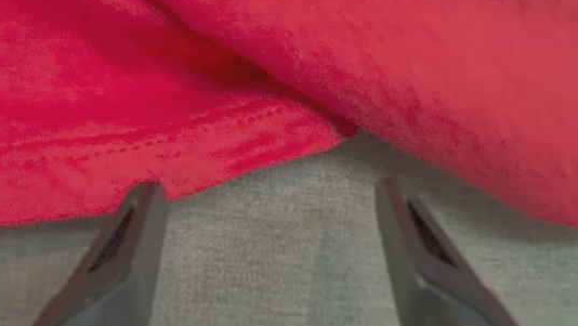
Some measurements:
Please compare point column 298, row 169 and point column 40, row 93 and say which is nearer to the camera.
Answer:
point column 40, row 93
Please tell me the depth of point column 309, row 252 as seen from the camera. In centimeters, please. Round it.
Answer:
13
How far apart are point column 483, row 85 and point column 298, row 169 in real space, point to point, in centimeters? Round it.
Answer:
5
